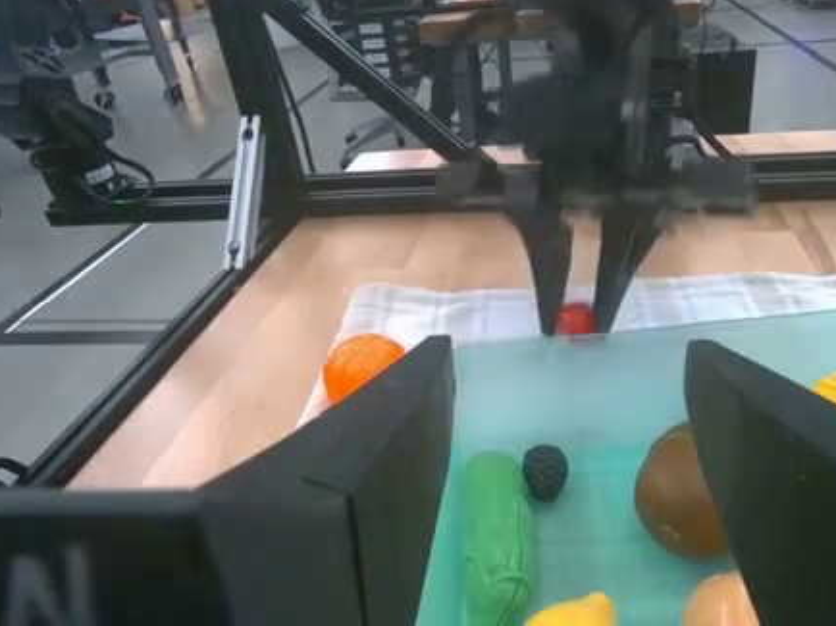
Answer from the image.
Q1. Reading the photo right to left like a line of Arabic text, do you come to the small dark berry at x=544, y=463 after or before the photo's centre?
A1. before

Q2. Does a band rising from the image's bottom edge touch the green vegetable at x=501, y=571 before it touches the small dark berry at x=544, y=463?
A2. yes

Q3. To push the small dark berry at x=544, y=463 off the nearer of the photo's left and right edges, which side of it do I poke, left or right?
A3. left

